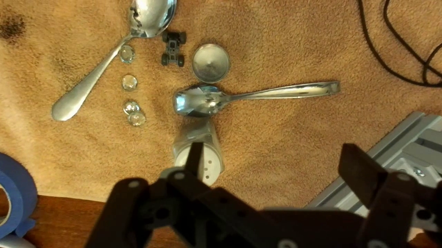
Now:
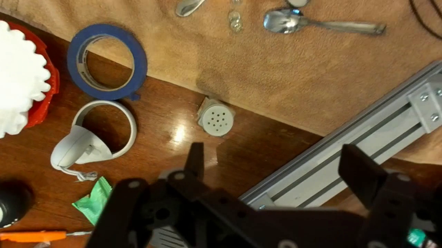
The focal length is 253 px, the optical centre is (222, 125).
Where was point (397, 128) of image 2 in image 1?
hidden
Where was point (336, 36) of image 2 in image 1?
[274, 106]
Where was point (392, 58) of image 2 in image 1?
[355, 119]
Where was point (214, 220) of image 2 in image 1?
on the gripper
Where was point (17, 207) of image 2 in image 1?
out of view
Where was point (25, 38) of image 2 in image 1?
out of view
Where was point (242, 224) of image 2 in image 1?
on the gripper
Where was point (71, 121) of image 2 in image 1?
out of view
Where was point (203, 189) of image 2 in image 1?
on the gripper
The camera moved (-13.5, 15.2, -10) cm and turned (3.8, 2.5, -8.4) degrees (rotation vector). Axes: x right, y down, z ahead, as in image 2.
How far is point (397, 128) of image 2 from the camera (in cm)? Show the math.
Same point in image 1: hidden, so can't triangulate
Estimated depth ≈ 41.3 cm
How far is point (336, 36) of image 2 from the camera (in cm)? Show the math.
Same point in image 1: (274, 106)
Lens distortion: small
Corrected for the turn = (274, 106) rotated by (-3.8, -2.5, 8.4) degrees = (264, 130)
Disparity in y = 130 - 36 = 94 px
Pixels from centre = 130 - 125 = 5 px
Depth = (focal length · move down - pixels from centre · move ahead) / disparity = (253 · 15.2 - 5 · (-10)) / 94 = (3845.6 - (-50)) / 94 = 3895.6 / 94 = 41.4 cm
